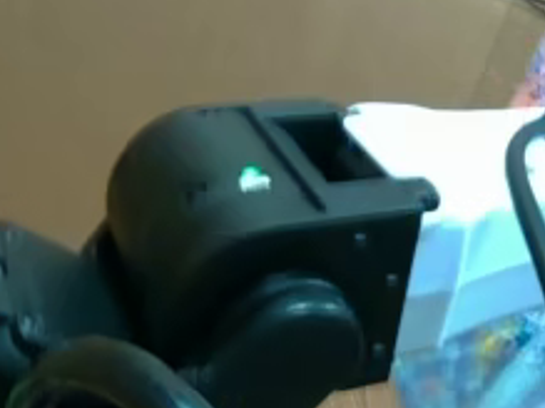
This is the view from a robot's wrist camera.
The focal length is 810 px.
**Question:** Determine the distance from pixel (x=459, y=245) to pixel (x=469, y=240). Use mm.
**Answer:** Roughly 4 millimeters in a straight line.

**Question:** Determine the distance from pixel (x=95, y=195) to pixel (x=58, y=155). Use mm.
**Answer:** Roughly 57 millimeters in a straight line.

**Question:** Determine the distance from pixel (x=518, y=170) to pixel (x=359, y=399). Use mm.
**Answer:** Roughly 682 millimeters in a straight line.

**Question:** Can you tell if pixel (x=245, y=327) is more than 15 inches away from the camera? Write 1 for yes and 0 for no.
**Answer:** 0

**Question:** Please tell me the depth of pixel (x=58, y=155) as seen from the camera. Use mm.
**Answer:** Roughly 885 millimeters from the viewpoint.

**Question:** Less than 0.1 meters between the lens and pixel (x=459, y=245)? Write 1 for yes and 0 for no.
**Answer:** 0

